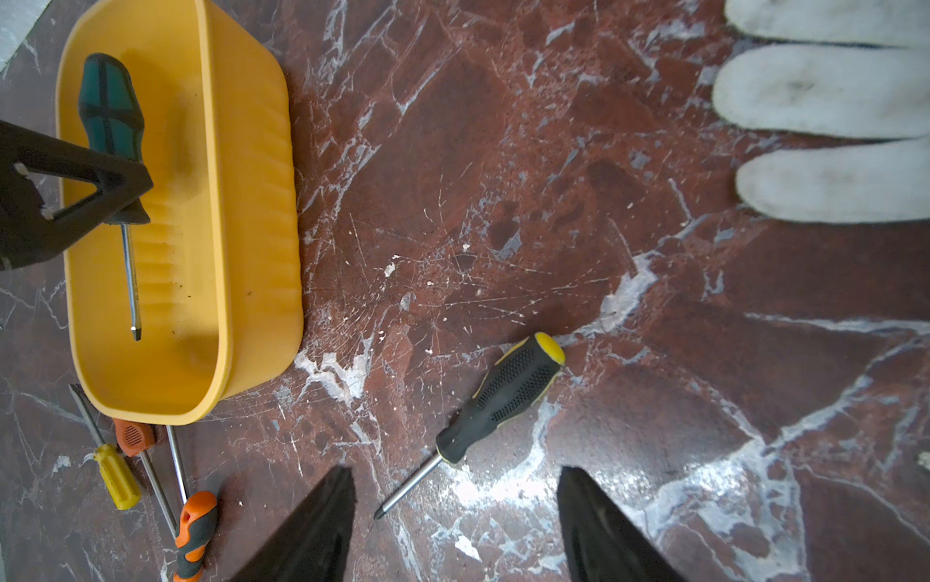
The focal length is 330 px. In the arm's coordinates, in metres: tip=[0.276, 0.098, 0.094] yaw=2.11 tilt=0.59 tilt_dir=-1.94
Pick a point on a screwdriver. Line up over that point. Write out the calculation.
Screwdriver: at (521, 374)
Spot straight below the gripper: (508, 406)
Gap right in the image ≈ 0.006 m
Gap up in the image ≈ 0.015 m
Image right, in the arm's axes = (cos(yaw), sin(yaw)) = (cos(2.11), sin(2.11)) = (-0.513, 0.858)
Image up, in the arm's axes = (-sin(yaw), cos(yaw)) = (-0.858, -0.513)
Move = gap right × image right + gap up × image up = 0.006 × (-0.513, 0.858) + 0.015 × (-0.858, -0.513) = (-0.016, -0.003) m
Goal = tip + move = (0.276, 0.098) + (-0.016, -0.003) = (0.260, 0.095) m
Length of the move = √((-0.016)² + (-0.003)²) = 0.016 m
Lined up before moving (within 0.02 m)? 0.016 < 0.02, so yes
